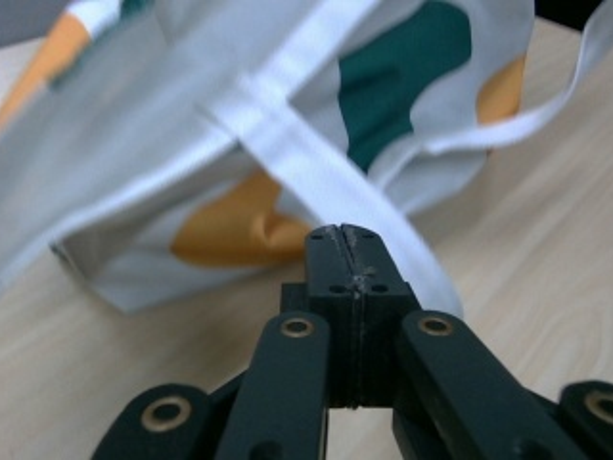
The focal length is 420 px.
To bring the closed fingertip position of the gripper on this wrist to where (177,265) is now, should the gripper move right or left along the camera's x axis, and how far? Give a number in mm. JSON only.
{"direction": "left", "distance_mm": 76}

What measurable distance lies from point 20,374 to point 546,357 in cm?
26.9

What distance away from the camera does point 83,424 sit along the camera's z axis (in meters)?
0.186

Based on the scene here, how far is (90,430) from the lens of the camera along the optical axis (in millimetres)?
185

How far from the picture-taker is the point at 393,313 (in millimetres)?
79

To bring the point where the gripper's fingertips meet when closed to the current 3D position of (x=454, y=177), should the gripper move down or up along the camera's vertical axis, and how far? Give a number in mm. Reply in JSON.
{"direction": "up", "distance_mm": 40}

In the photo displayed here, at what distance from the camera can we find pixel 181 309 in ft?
0.752

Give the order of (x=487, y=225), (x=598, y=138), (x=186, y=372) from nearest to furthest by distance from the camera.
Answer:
(x=186, y=372) < (x=487, y=225) < (x=598, y=138)

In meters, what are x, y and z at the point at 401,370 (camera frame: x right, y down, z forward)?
(0.018, 0.026, 0.077)

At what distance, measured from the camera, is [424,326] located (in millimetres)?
72

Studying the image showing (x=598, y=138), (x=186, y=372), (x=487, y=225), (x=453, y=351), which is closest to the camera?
(x=453, y=351)

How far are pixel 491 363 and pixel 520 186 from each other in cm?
28.6

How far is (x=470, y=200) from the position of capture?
0.977 ft

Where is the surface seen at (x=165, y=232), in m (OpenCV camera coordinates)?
(-0.065, 0.001, 0.191)

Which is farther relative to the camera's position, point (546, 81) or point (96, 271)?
point (546, 81)

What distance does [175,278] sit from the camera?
220mm

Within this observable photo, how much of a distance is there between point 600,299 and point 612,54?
0.361 meters

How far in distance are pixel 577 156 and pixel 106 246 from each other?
1.162ft

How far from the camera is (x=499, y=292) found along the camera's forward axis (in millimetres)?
247

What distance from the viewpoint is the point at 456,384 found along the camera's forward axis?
57mm

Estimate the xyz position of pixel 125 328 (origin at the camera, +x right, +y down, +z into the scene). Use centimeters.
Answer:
(-9.6, 5.2, 22.0)

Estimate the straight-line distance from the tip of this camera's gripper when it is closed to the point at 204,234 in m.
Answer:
0.097

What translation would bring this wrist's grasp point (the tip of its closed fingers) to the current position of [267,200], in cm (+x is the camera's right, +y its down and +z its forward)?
(-2.7, -2.1, 7.4)

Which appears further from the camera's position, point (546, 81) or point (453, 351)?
point (546, 81)

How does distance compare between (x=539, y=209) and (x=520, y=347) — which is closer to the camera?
(x=520, y=347)

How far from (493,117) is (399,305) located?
0.720 feet

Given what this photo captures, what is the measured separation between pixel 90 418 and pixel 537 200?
1.012 feet
